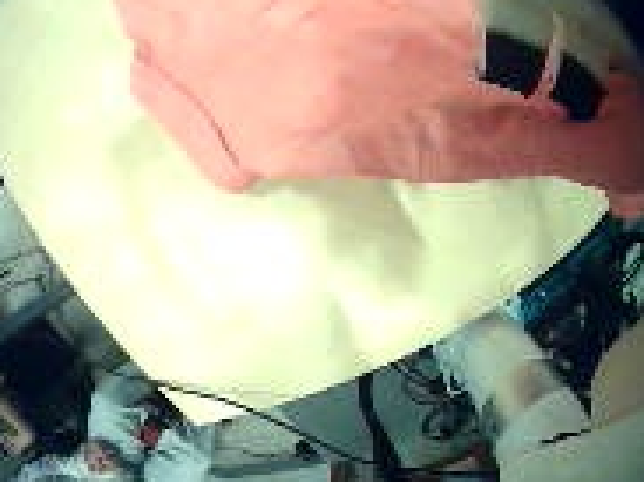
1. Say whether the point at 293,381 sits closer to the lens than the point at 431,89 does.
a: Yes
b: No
b: No
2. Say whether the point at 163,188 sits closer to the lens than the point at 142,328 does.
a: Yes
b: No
a: Yes
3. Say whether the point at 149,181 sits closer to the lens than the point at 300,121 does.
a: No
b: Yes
a: No
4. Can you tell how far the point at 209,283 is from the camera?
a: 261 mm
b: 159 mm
a: 261 mm
